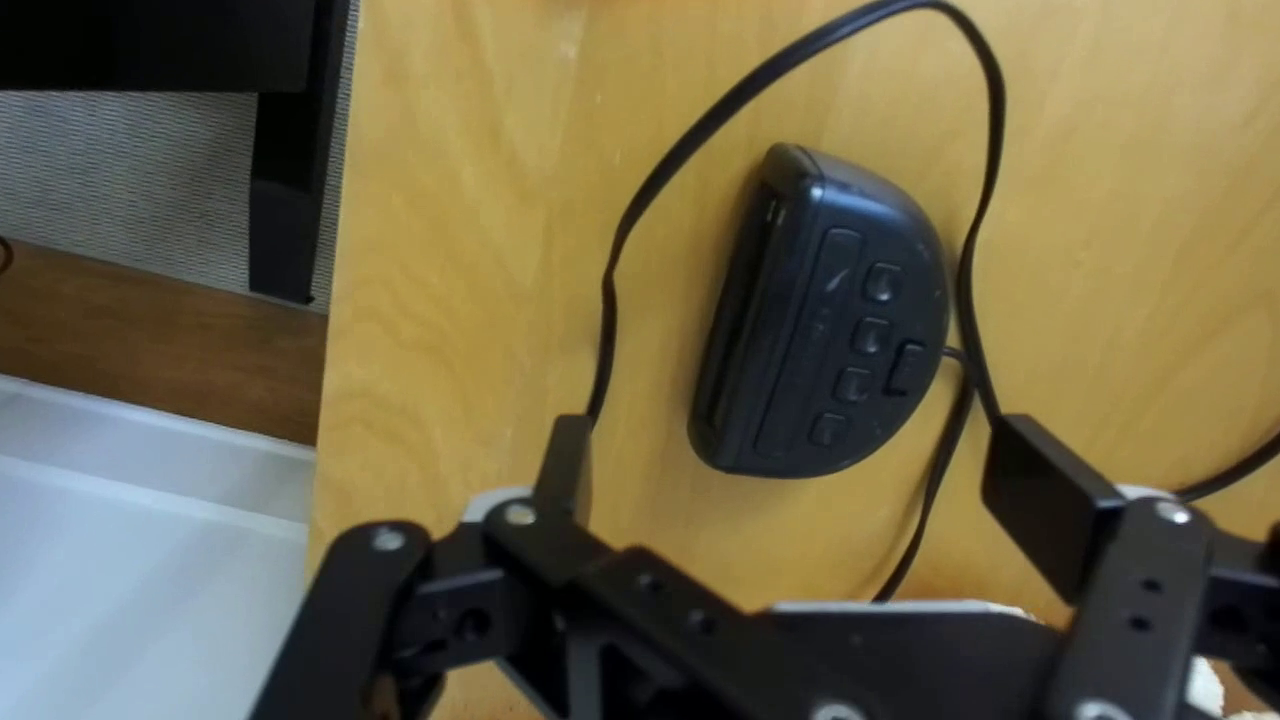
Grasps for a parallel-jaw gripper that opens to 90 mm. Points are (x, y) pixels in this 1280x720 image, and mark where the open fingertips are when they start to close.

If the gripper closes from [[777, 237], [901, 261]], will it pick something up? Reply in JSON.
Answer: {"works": false, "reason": "too_narrow"}

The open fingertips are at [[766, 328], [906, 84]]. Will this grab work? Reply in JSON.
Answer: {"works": false, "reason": "finger_hits_object"}

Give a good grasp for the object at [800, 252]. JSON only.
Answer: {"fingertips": [[692, 278], [954, 332]]}

